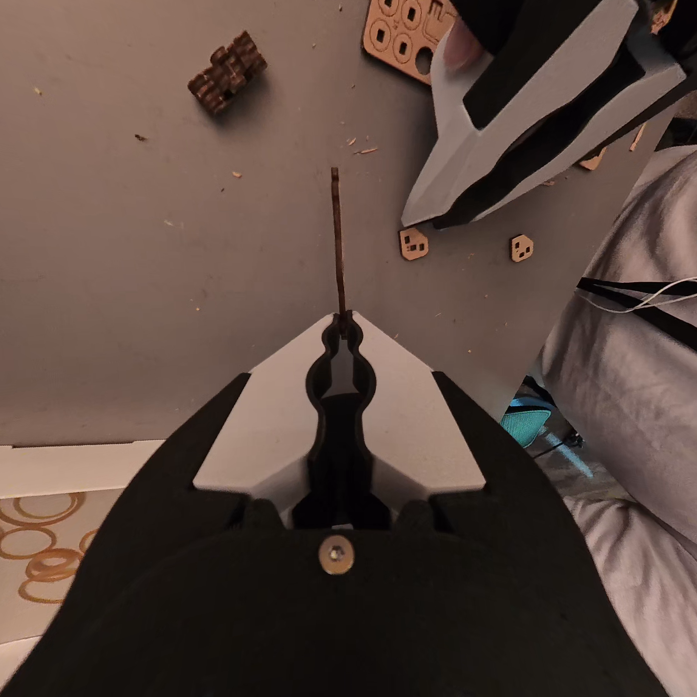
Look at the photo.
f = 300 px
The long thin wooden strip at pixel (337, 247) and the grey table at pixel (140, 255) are 9.5 centimeters apart.
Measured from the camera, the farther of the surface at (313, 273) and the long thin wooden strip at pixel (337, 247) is the surface at (313, 273).
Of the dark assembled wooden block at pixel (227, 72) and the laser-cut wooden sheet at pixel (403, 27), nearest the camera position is the dark assembled wooden block.
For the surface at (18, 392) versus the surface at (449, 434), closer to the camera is the surface at (449, 434).
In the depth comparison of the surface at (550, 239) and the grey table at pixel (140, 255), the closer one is the grey table at pixel (140, 255).
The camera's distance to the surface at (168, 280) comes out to 15.2 centimeters.
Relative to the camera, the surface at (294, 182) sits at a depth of 15.2 centimeters.
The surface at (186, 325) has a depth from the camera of 16.5 centimeters.
